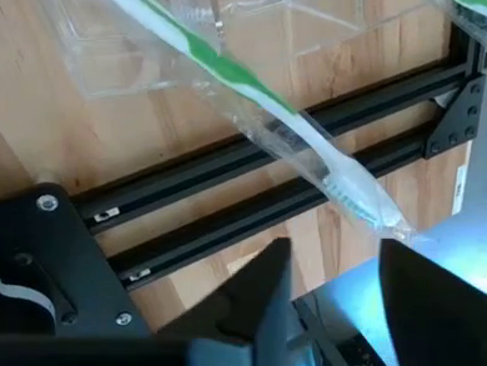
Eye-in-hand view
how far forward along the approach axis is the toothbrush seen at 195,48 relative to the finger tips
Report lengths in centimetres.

Ignoring sideways offset, the toothbrush seen at 195,48 is ahead of the fingertips along the gripper's axis by 7.8 centimetres.

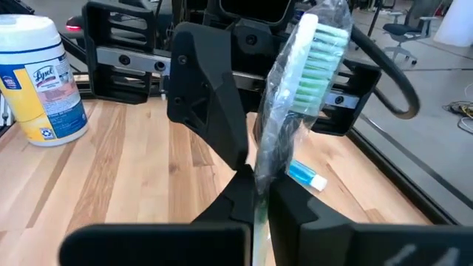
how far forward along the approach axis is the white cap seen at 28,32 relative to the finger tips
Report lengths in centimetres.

Ignoring sideways offset, the white cap seen at 28,32 is ahead of the fingertips along the gripper's axis by 29.5 centimetres.

